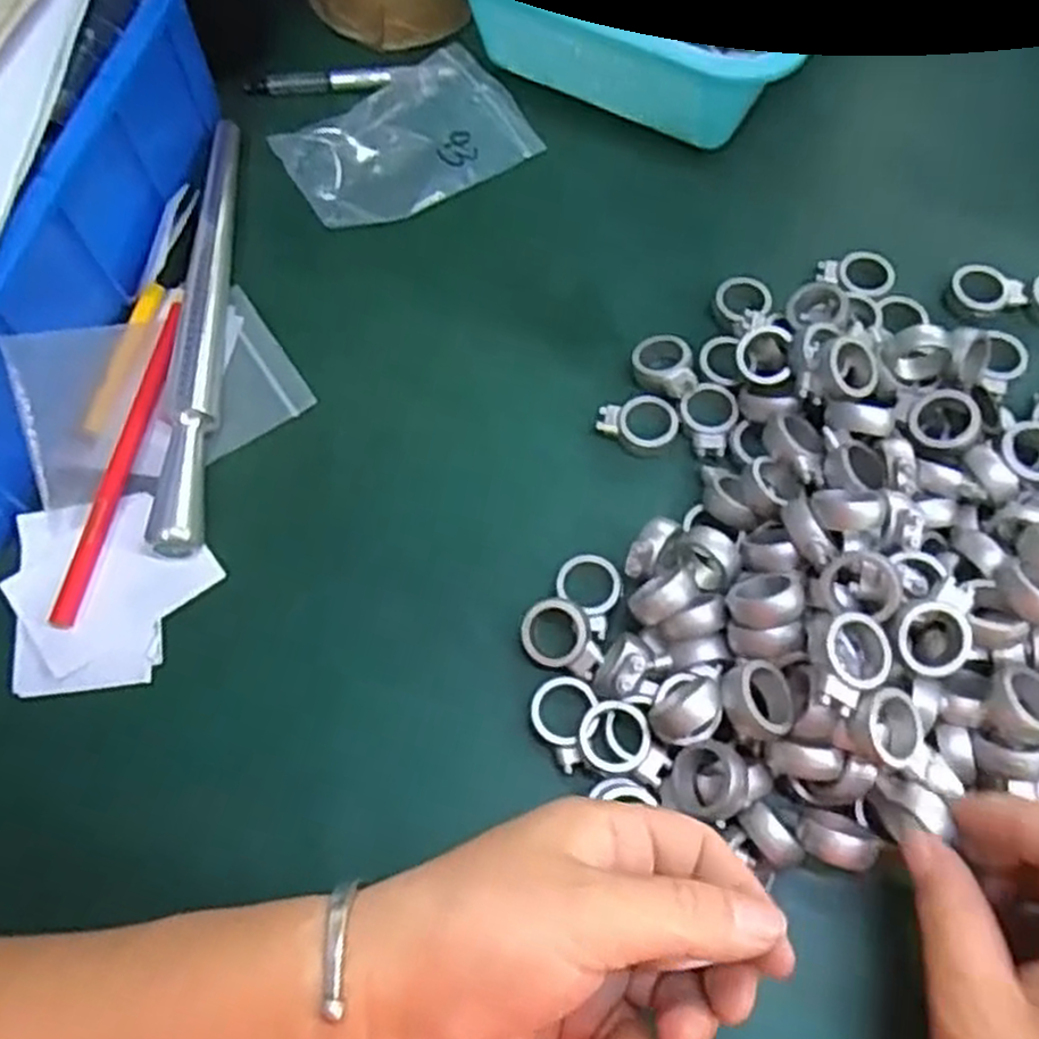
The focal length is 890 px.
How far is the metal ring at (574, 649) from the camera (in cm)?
34.0
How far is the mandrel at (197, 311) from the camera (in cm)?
40.4
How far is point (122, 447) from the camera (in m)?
0.376
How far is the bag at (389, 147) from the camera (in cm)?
45.4
